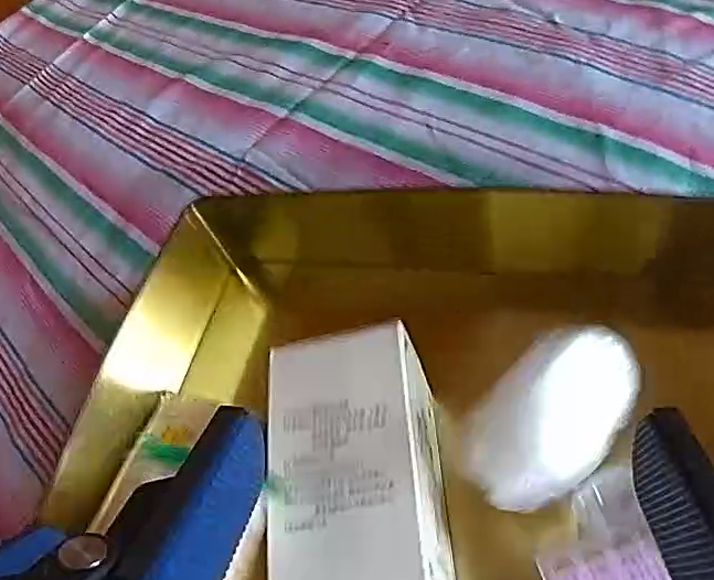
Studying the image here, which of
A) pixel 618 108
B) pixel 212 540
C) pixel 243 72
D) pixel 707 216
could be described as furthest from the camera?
pixel 243 72

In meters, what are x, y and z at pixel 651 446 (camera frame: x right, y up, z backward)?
(0.049, -0.027, -0.105)

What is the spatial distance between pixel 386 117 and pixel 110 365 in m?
0.211

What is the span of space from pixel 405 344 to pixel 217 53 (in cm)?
35.2

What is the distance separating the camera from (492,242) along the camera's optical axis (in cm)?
28.4

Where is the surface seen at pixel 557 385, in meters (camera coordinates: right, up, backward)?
(0.061, -0.030, -0.200)

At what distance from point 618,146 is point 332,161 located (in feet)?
0.518

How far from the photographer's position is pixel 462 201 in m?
0.269

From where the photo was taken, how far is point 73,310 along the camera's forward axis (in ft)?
1.256

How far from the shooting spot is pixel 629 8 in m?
0.376

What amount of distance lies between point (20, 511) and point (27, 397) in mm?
70

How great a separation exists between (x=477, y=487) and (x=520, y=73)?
0.242m

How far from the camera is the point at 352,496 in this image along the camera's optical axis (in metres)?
0.206

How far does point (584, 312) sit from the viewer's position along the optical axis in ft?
0.894

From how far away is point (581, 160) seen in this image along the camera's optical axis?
321 millimetres

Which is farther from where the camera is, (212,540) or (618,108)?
(618,108)

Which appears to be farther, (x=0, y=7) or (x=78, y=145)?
(x=0, y=7)

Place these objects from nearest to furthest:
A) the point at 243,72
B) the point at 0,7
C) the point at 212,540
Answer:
the point at 212,540 < the point at 243,72 < the point at 0,7

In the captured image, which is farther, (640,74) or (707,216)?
(640,74)

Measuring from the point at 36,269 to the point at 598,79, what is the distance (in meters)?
0.370

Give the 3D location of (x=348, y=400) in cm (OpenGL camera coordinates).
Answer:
(-0.3, -3.7, -22.7)

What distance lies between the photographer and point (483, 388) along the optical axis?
27.0 centimetres

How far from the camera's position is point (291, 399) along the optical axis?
234 mm
